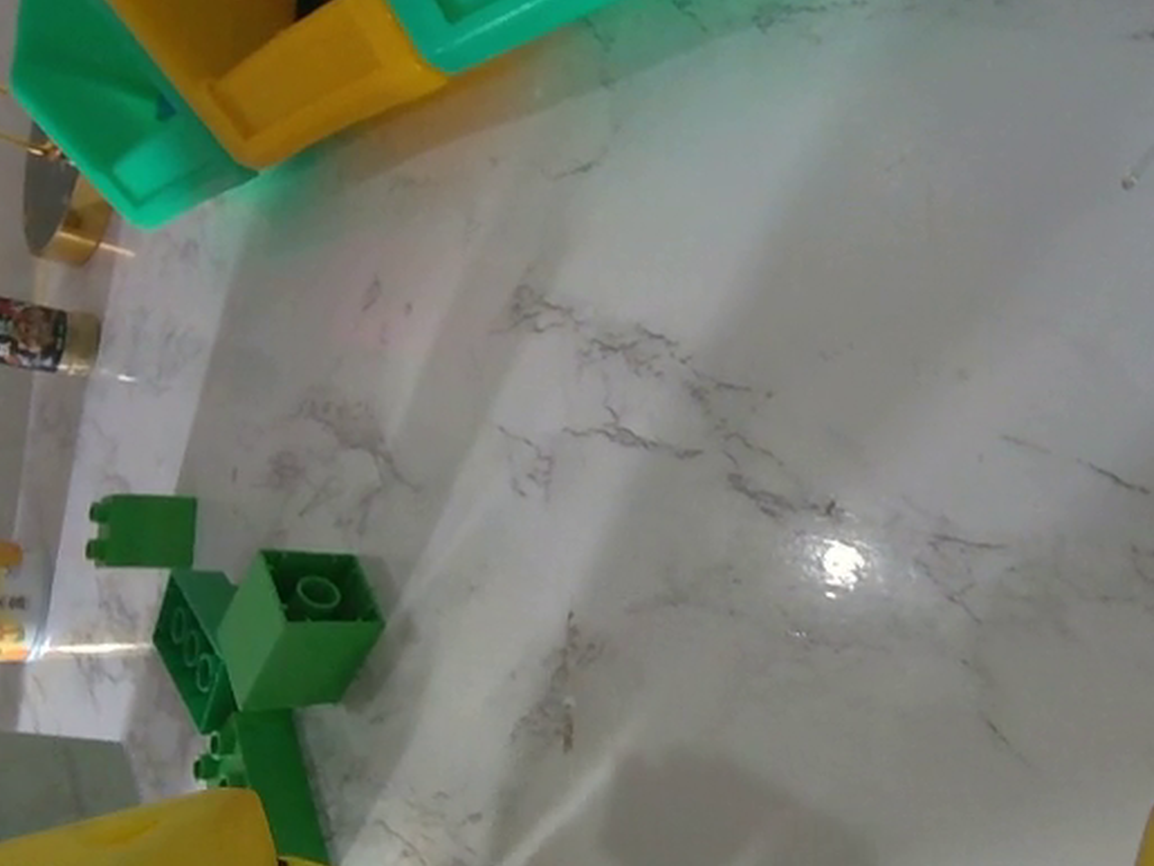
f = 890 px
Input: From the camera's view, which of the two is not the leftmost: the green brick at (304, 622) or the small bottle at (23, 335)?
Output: The green brick
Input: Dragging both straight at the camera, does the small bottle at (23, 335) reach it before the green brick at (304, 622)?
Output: No
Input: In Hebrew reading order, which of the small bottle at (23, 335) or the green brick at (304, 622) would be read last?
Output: The small bottle
